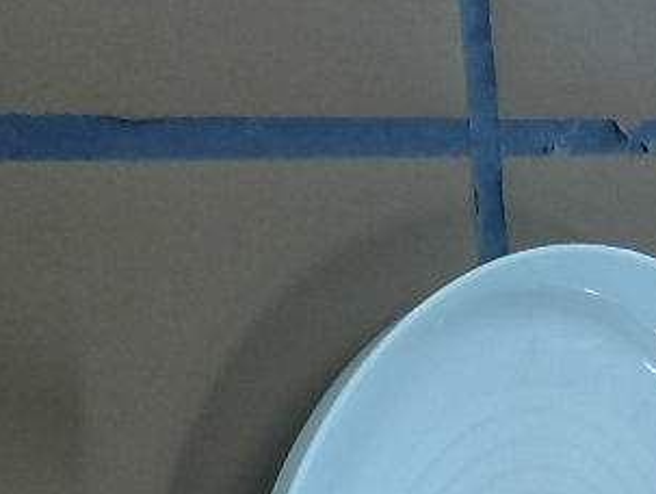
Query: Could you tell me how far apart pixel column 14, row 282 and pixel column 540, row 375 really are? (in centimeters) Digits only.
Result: 13.7
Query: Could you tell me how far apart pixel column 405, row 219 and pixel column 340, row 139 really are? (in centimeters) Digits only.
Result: 2.6
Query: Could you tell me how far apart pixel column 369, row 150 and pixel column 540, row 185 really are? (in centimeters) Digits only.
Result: 5.5
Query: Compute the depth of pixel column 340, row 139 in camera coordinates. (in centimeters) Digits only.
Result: 23.9
